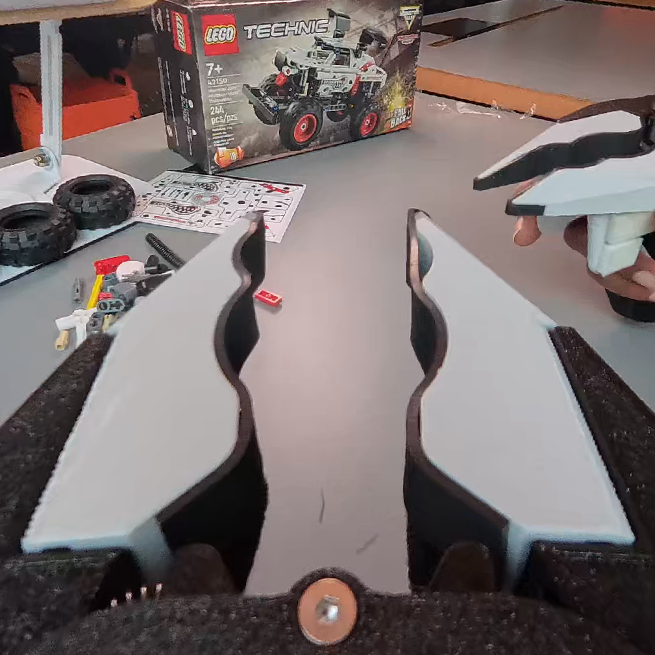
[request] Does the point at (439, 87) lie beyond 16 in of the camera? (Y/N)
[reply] Y
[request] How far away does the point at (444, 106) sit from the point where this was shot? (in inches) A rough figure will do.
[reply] Roughly 26 in.
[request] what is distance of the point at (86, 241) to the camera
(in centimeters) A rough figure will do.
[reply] It's about 38 cm away.
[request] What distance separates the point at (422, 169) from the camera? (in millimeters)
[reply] Its depth is about 506 mm.
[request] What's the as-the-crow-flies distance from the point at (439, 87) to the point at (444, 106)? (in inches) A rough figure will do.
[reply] Roughly 2 in.
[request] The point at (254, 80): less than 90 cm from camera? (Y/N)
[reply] Y
